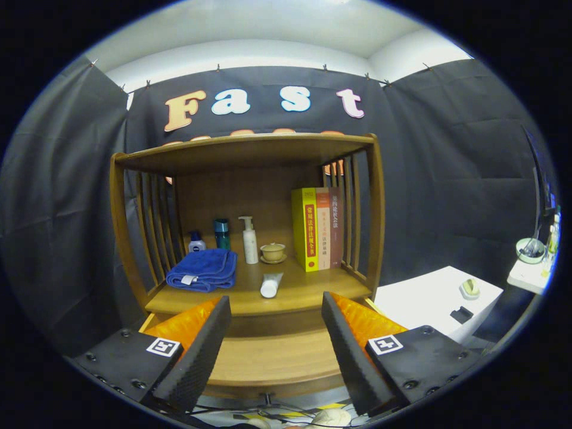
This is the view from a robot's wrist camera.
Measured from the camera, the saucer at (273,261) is 25 inches away.
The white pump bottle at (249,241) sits 26 inches from the camera.
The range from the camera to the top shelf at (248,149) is 16 inches.
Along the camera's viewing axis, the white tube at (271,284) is 16 inches out.
